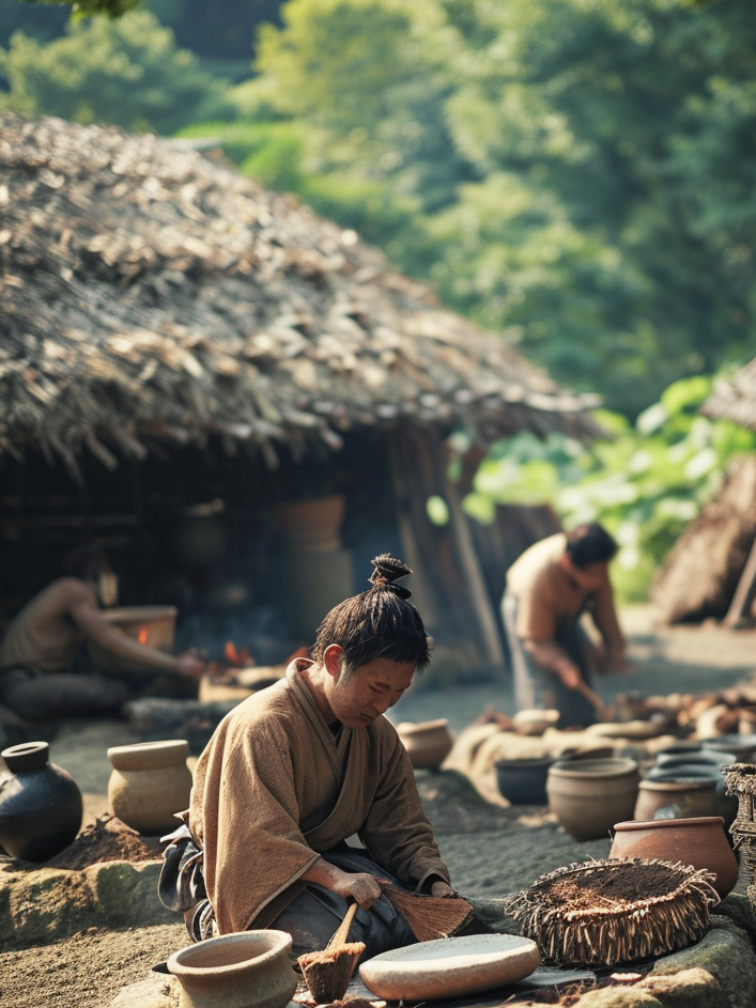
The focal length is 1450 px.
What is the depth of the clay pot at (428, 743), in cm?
801.6
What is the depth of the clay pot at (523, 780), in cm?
774.2
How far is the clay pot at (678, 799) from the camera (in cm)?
606.2
